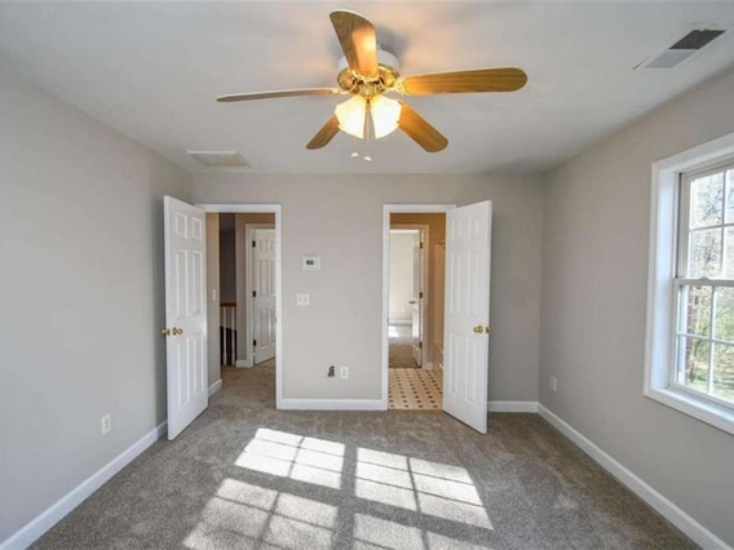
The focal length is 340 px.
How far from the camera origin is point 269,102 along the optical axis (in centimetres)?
195

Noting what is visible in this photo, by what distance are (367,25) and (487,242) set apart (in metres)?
2.24

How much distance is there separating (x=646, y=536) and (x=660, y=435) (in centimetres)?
54

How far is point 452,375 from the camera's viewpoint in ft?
11.0

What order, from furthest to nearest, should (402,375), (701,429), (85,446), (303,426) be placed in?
(402,375)
(303,426)
(85,446)
(701,429)

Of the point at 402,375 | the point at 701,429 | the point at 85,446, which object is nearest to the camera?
the point at 701,429

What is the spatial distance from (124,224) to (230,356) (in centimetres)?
306

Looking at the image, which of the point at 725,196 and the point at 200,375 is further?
the point at 200,375

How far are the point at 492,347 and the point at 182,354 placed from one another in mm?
2901

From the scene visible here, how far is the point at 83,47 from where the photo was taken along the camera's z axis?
4.89 ft

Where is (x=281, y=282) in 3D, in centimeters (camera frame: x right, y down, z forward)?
(-86, 7, 345)

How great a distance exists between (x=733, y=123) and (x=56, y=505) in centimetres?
401

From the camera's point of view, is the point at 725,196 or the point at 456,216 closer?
the point at 725,196

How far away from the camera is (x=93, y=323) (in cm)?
222

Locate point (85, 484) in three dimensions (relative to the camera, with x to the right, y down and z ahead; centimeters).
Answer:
(-172, 128, 212)

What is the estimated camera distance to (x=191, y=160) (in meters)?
3.04

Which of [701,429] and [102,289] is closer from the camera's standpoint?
[701,429]

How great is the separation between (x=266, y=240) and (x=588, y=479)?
458 cm

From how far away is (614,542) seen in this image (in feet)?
5.78

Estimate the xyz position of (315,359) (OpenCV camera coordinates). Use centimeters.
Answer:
(-52, 86, 349)

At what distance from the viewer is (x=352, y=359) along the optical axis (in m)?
3.49

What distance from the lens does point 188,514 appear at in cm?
198

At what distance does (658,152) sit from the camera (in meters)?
2.01
